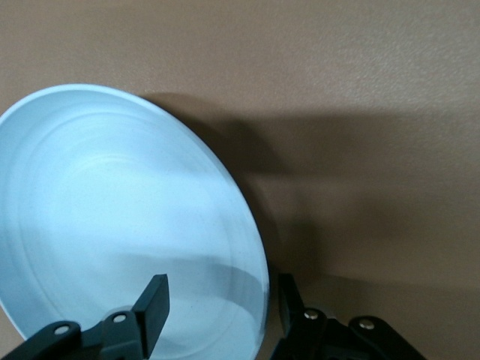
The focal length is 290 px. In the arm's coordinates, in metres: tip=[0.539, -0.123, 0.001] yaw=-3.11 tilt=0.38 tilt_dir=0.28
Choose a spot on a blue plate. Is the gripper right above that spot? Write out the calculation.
Blue plate: at (121, 225)
Where the gripper would land: (225, 283)
Gap right in the image: about -0.072 m
Gap up in the image: about 0.027 m
Image right, in the arm's axes = (cos(yaw), sin(yaw)) = (cos(-3.11), sin(-3.11)) = (-1.000, -0.032)
Image up, in the arm's axes = (-sin(yaw), cos(yaw)) = (0.032, -1.000)
Move = gap right * image right + gap up * image up = -0.072 * (-1.000, -0.032) + 0.027 * (0.032, -1.000) = (0.073, -0.025) m
New position = tip + move = (0.539, -0.123) + (0.073, -0.025) = (0.612, -0.148) m
Distance to move = sqrt(0.073^2 + (-0.025)^2) = 0.077 m
Lined up (within 0.02 m)? 0.077 >= 0.02, so no
